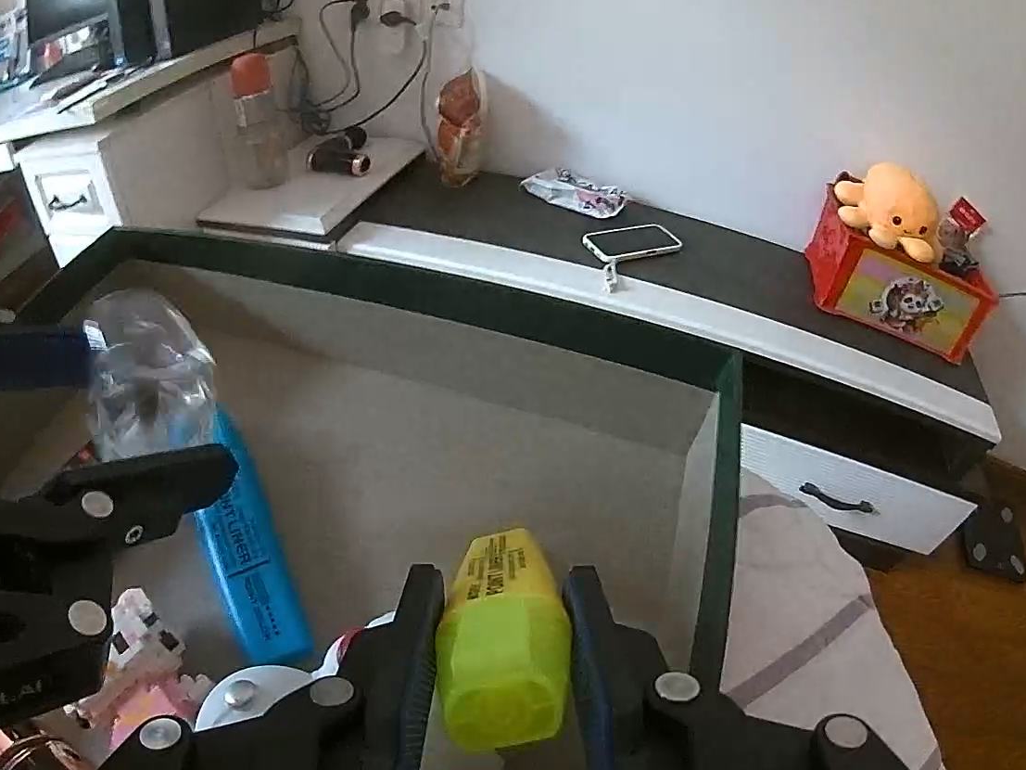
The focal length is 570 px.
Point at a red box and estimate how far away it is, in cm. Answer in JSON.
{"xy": [872, 284], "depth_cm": 75.2}
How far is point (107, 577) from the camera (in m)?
0.083
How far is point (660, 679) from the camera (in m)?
0.078
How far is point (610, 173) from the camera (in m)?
0.984
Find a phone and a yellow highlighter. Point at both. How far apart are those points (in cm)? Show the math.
Phone: pixel (614, 247), depth: about 86.8 cm
Yellow highlighter: pixel (501, 632), depth: about 9.2 cm
Gap across the image: about 38.8 cm
Depth gap = 86.8 - 9.2 = 77.6 cm
Distance = sqrt(gap across the image^2 + depth gap^2) = sqrt(38.8^2 + 77.6^2) = 86.8 cm
